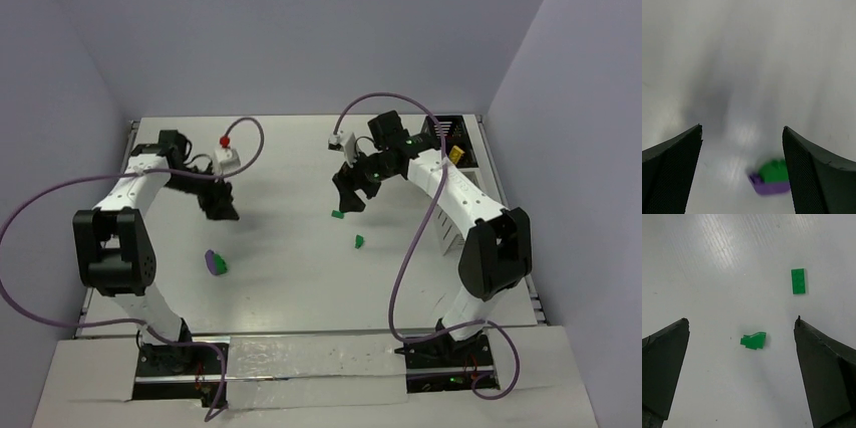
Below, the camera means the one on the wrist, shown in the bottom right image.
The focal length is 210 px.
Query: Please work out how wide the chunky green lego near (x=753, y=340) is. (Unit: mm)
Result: 20 mm.
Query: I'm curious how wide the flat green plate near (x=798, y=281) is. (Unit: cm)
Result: 1.7 cm.
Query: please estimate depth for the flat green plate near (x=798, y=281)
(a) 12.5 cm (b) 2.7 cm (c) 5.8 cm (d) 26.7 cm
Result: d
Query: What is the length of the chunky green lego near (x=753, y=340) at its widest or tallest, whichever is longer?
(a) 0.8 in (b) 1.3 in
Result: b
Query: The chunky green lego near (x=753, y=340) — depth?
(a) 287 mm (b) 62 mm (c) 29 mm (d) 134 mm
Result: a
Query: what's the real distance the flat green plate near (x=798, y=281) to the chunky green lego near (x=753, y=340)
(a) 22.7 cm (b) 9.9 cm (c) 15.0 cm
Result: b
